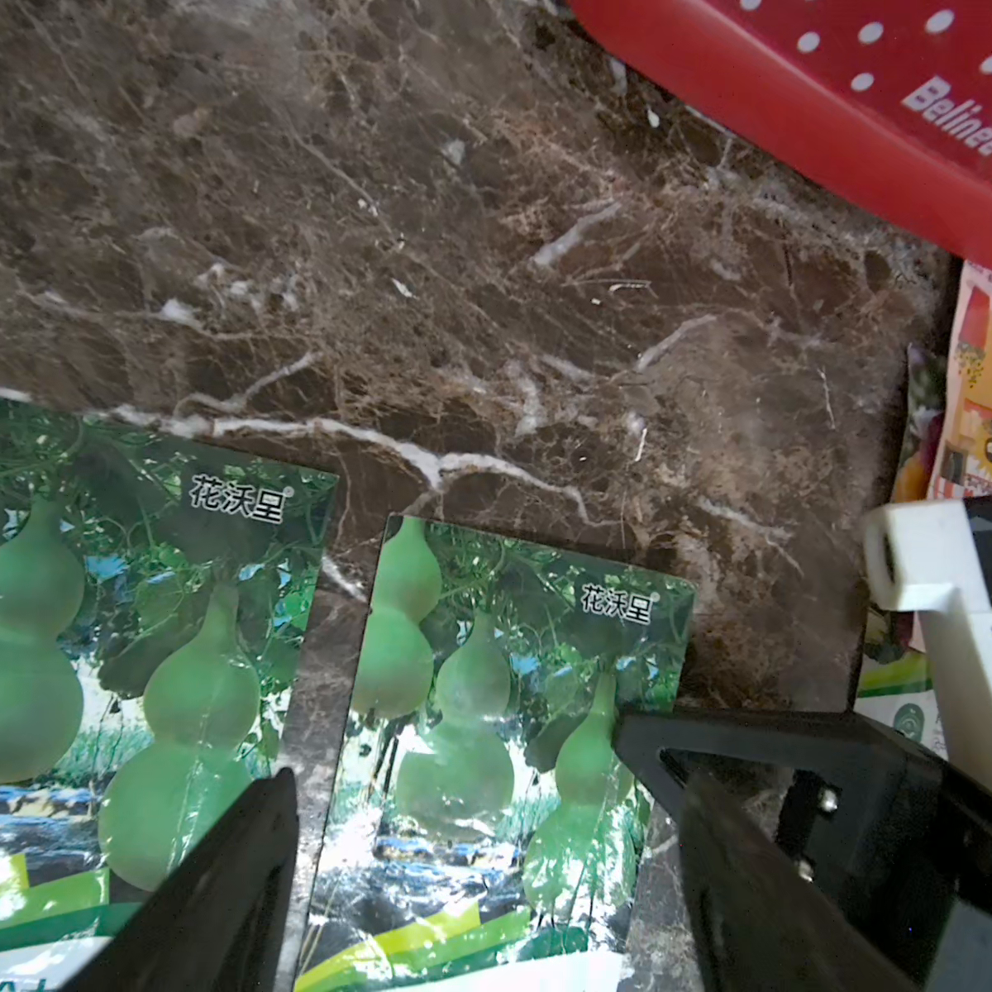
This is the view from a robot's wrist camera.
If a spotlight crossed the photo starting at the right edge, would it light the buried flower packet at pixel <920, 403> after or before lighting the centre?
Before

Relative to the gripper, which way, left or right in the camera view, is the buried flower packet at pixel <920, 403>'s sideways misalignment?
Right

